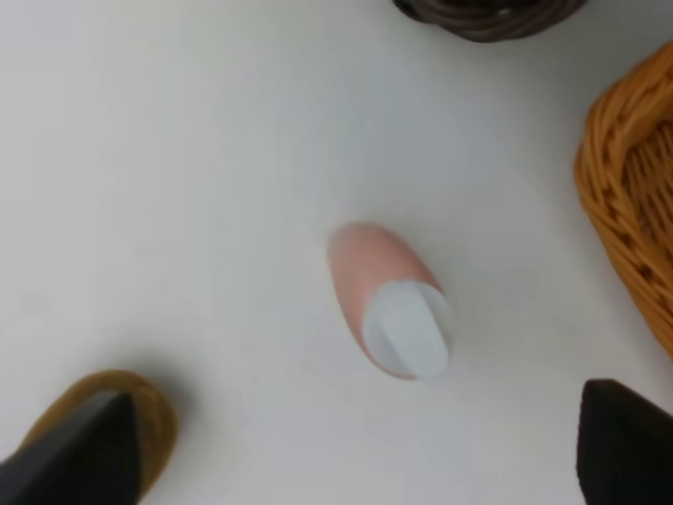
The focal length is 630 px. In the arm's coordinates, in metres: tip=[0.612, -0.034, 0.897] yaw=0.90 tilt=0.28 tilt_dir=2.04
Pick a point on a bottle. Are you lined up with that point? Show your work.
Bottle: at (391, 305)
Spot straight below the gripper: (298, 268)
Gap right in the image ≈ 0.023 m
Gap up in the image ≈ 0.003 m
Image right, in the arm's axes = (cos(yaw), sin(yaw)) = (cos(0.90), sin(0.90)) = (0.622, 0.783)
Image up, in the arm's axes = (-sin(yaw), cos(yaw)) = (-0.783, 0.622)
Move = gap right × image right + gap up × image up = 0.023 × (0.622, 0.783) + 0.003 × (-0.783, 0.622) = (0.012, 0.020) m
Goal = tip + move = (0.612, -0.034) + (0.012, 0.020) = (0.624, -0.014) m
Distance to move = √(0.012² + 0.020²) = 0.023 m
Lined up (within 0.02 m)? 0.023 ≥ 0.02, so no
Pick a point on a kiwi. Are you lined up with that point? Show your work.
Kiwi: at (159, 423)
Spot straight below the gripper: (298, 268)
Gap right in the image ≈ -0.061 m
Gap up in the image ≈ -0.056 m
Image right, in the arm's axes = (cos(yaw), sin(yaw)) = (cos(0.90), sin(0.90)) = (0.622, 0.783)
Image up, in the arm's axes = (-sin(yaw), cos(yaw)) = (-0.783, 0.622)
Move = gap right × image right + gap up × image up = -0.061 × (0.622, 0.783) + (-0.056) × (-0.783, 0.622) = (0.006, -0.083) m
Goal = tip + move = (0.612, -0.034) + (0.006, -0.083) = (0.618, -0.117) m
Distance to move = √(0.006² + (-0.083)²) = 0.083 m
Lined up (within 0.02 m)? 0.083 ≥ 0.02, so no
